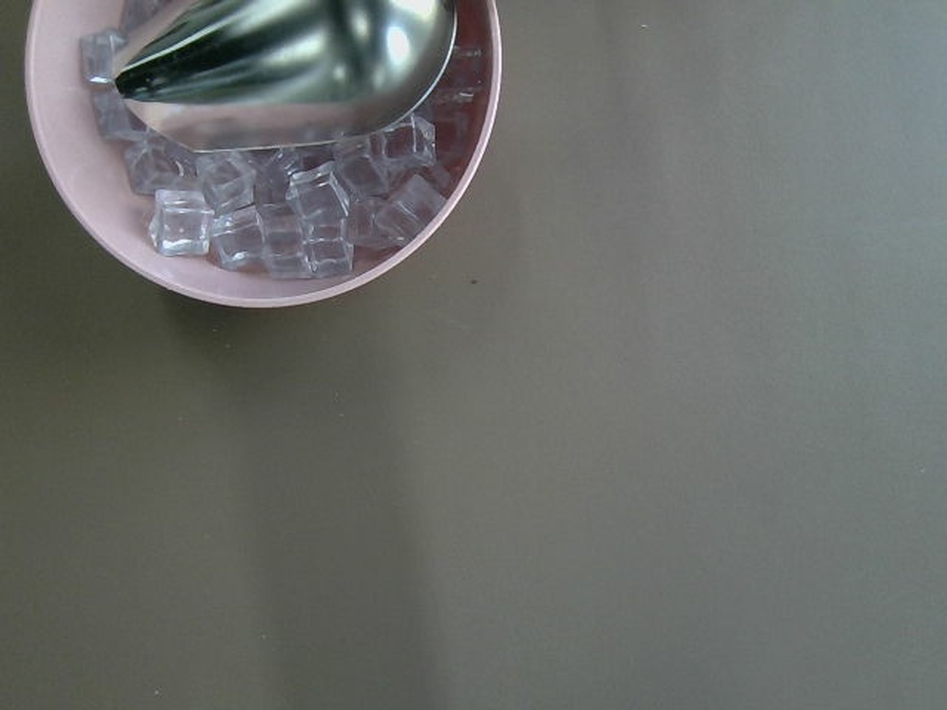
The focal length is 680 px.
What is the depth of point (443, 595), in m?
0.383
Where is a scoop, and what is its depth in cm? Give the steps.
Pixel: (222, 74)
Opposite edges: (114, 75), (440, 75)
Span in pixels = 440 - 114 = 326 px
Real span: about 14.4 cm
Depth = focal length * real span / span in pixels = 680 * 14.4 / 326 = 30.0 cm
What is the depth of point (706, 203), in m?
0.370
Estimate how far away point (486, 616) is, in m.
0.383
